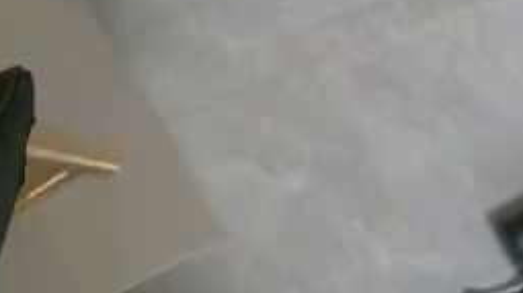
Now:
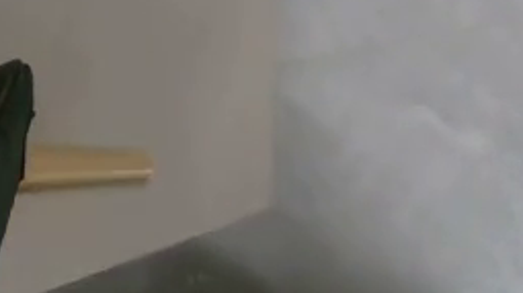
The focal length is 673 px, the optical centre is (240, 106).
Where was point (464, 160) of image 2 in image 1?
[289, 203]
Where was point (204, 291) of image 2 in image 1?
out of view
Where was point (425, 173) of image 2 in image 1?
[256, 222]
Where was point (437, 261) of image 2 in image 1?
out of view
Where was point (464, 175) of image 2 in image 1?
[291, 216]
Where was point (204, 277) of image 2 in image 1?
out of view
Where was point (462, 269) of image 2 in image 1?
out of view
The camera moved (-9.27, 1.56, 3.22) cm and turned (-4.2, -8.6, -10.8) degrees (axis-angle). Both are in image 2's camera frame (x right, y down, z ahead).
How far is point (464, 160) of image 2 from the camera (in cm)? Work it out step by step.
Match in image 1: (289, 203)
Lens distortion: small
Corrected for the turn = (289, 203) rotated by (4.2, 8.6, 10.8) degrees = (376, 172)
Parallax in x = 376 - 464 = -88 px
Pixels from centre = 376 - 240 = 136 px
Depth = (focal length * move right - pixels from centre * move ahead) / parallax = (673 * (-9.27) - 136 * 3.22) / (-88) = (-6238.71 - 437.92) / (-88) = -6676.63 / (-88) = 75.9 cm
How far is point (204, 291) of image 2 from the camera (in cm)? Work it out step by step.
Match in image 1: out of view, so can't triangulate
Estimated depth ≈ 79.9 cm
